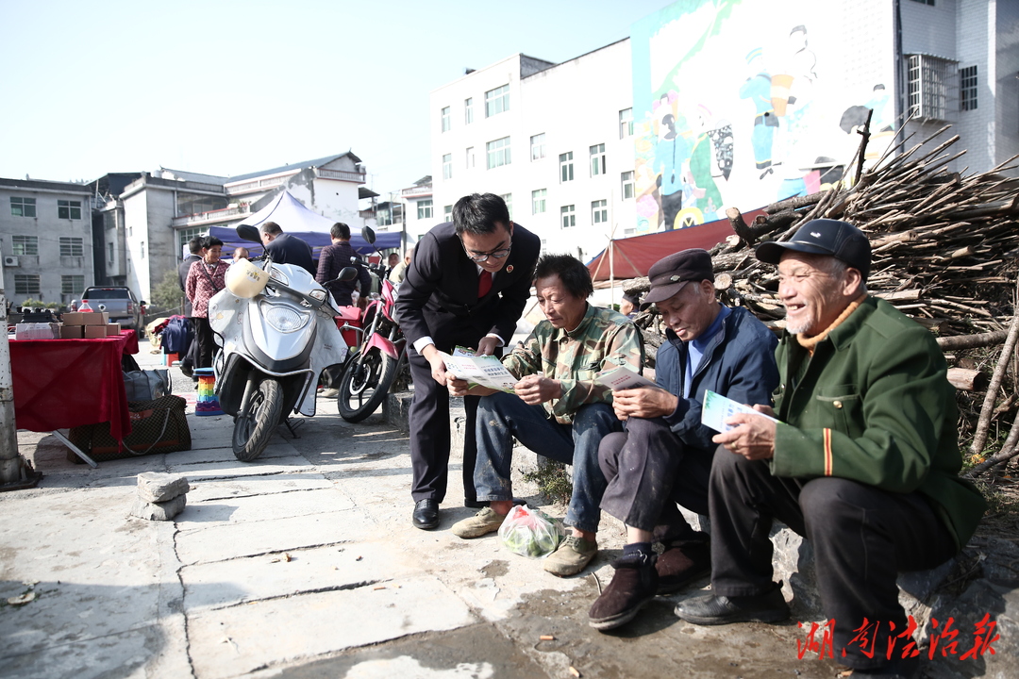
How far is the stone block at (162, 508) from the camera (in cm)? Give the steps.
Endpoints: (131, 510), (185, 506)
Actual size ≈ 27.0 cm
Size in the image = √((185 − 131)² + (510 − 506)²) = 54 px
Focal length ≈ 670 px
Depth = focal length × actual size ÷ size in the image = 670 × 27.0 ÷ 54 = 335.0 cm
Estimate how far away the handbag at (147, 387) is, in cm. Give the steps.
Endpoints: (124, 385), (170, 385)
Actual size ≈ 34.4 cm
Size in the image = 170 − 124 = 46 px
Depth = focal length × actual size ÷ size in the image = 670 × 34.4 ÷ 46 = 501.0 cm
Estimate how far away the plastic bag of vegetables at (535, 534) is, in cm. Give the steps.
Endpoints: (503, 521), (557, 548)
Actual size ≈ 26.4 cm
Size in the image = √((557 − 503)² + (548 − 521)²) = 60 px
Depth = focal length × actual size ÷ size in the image = 670 × 26.4 ÷ 60 = 294.8 cm
